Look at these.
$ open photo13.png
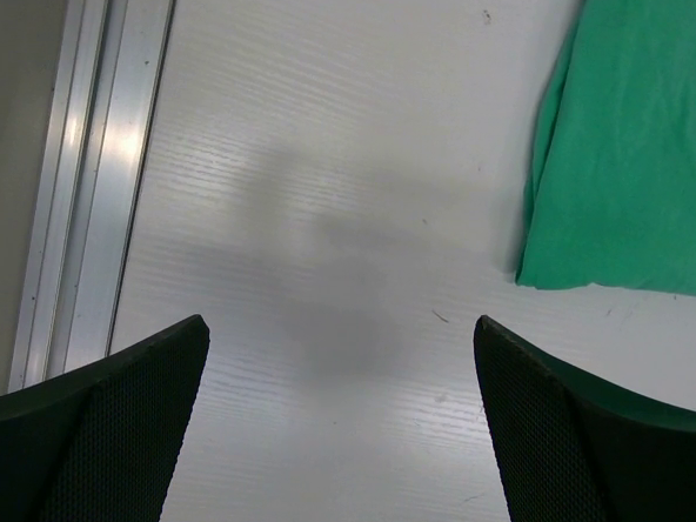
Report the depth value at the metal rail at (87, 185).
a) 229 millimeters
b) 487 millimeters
a

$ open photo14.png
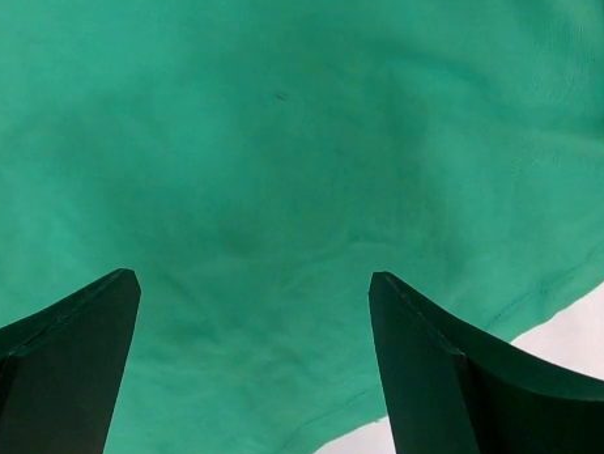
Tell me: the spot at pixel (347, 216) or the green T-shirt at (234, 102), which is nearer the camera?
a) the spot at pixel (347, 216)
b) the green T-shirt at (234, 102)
b

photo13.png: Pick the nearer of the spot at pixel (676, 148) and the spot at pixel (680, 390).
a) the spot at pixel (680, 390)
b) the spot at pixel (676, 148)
b

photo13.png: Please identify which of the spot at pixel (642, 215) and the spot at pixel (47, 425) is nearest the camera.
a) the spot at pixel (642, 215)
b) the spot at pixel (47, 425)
b

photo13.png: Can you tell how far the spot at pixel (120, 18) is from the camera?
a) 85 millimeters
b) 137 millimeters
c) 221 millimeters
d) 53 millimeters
c

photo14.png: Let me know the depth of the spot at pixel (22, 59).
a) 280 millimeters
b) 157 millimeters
b

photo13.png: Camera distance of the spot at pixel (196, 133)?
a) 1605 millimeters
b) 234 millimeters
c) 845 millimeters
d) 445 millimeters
b

